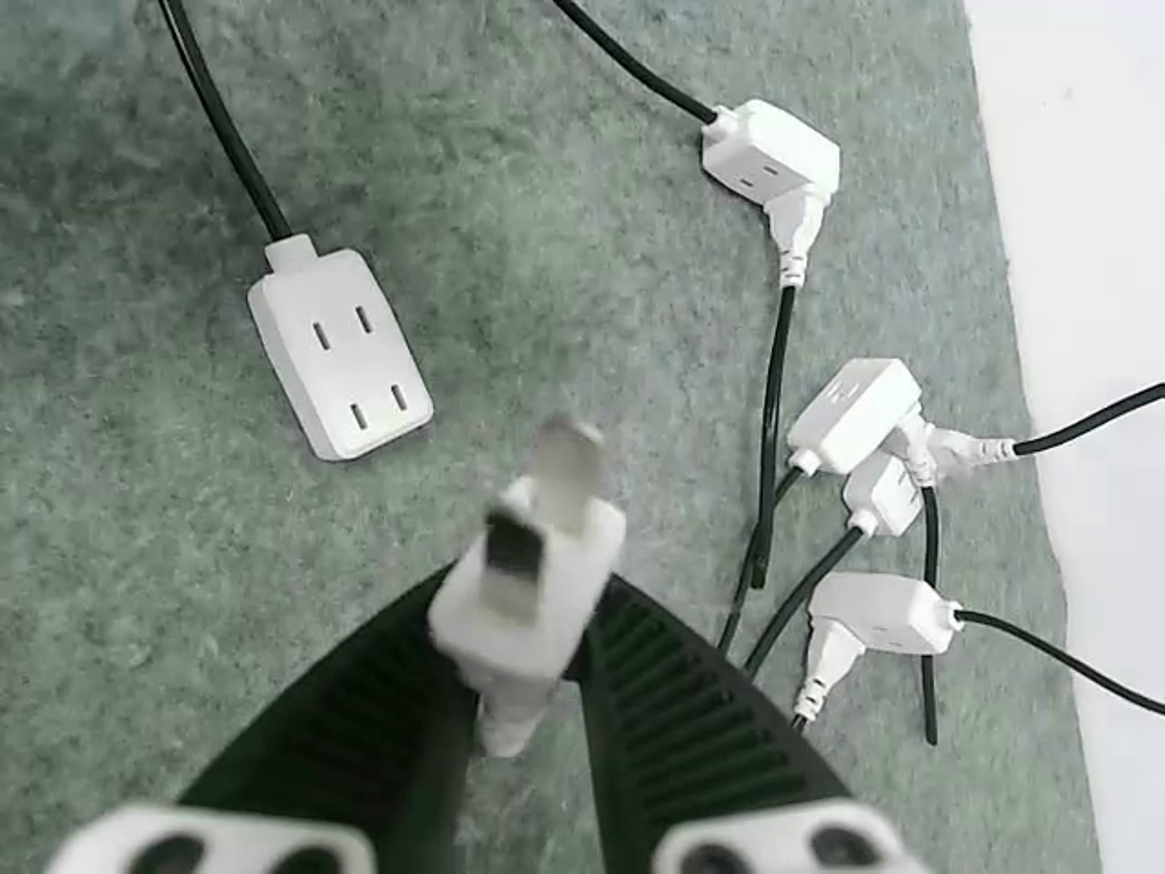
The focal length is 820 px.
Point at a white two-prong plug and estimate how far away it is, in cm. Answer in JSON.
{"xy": [536, 558], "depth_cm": 11.1}
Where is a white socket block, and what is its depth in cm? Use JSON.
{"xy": [343, 354], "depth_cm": 20.9}
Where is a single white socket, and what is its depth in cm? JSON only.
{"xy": [772, 153], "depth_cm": 29.3}
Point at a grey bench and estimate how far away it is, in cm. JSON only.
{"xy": [146, 547], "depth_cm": 20.0}
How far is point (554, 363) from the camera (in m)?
0.269
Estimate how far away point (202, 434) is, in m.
0.208
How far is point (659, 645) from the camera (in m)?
0.109
